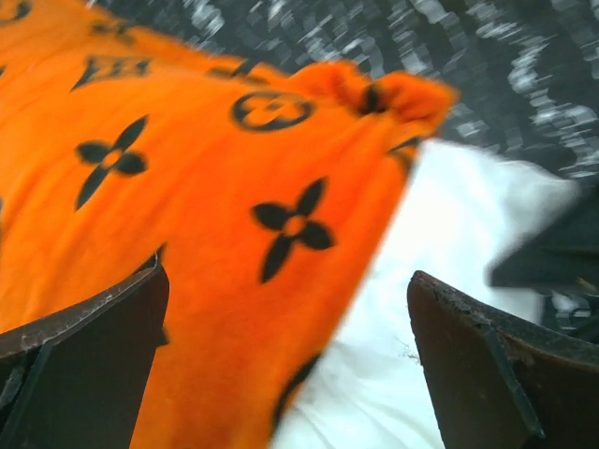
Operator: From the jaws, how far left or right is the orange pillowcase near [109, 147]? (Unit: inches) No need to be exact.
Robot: left by 4 in
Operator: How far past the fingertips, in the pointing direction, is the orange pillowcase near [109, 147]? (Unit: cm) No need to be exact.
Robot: 11 cm
